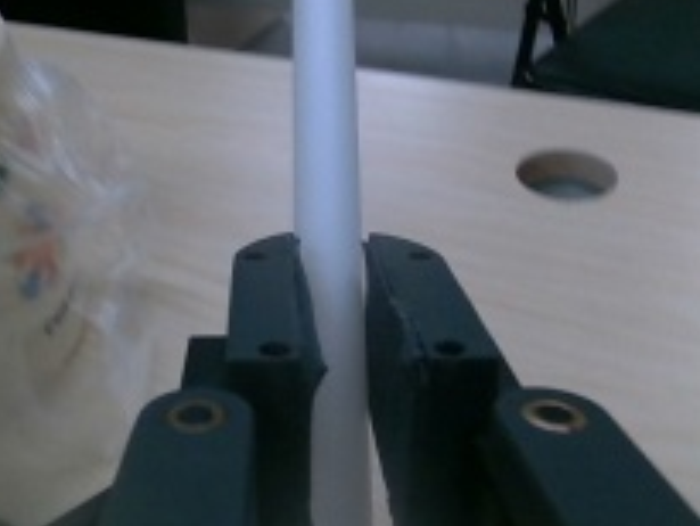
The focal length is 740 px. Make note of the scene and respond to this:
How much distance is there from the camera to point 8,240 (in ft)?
0.811

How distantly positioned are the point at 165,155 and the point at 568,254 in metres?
0.237

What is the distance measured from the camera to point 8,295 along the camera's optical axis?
252 mm

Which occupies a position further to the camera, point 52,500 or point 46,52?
point 46,52

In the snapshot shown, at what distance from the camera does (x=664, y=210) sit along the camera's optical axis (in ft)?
1.225

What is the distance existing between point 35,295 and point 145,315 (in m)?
0.069

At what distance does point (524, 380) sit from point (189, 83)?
335 millimetres

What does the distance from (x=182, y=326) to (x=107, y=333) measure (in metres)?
0.033

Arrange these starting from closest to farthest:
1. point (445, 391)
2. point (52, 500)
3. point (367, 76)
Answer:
point (445, 391) → point (52, 500) → point (367, 76)

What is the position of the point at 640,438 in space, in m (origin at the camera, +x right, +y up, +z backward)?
(0.099, -0.061, -0.269)

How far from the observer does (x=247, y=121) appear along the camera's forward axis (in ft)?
1.536

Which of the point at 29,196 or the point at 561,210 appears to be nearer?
the point at 29,196

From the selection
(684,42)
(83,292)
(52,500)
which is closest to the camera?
(52,500)

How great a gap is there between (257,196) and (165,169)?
0.217 ft

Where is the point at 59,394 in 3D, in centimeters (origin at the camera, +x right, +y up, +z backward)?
(-11.7, -5.3, -28.9)

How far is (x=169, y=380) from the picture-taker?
297mm

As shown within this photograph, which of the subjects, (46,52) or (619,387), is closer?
(619,387)

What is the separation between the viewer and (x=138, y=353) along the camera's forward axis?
1.006ft

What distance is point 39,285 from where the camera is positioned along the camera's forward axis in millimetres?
265

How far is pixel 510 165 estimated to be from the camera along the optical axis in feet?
1.348

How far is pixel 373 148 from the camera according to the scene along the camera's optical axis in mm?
432

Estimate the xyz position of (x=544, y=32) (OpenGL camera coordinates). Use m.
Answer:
(0.280, 0.335, -1.109)

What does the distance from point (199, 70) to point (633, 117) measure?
0.291m
